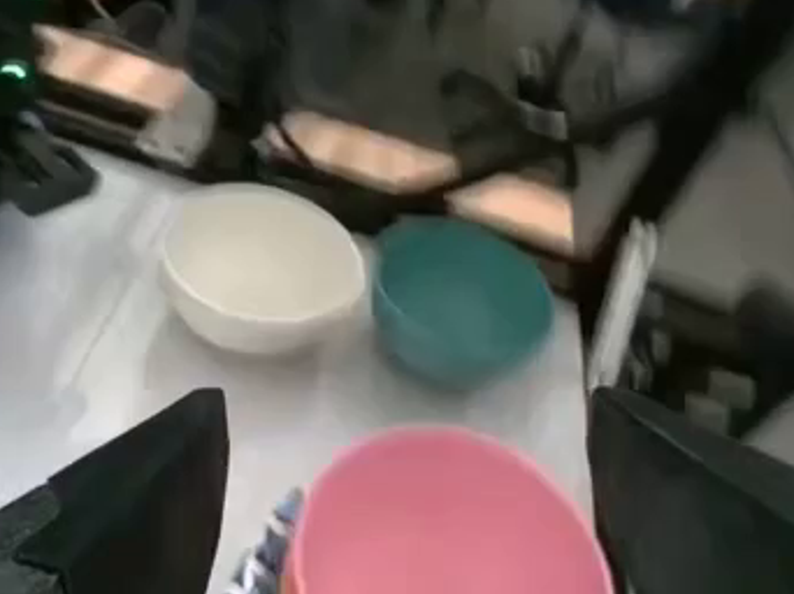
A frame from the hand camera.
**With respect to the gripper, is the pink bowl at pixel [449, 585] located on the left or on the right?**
right

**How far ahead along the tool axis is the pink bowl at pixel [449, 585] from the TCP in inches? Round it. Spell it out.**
nine inches

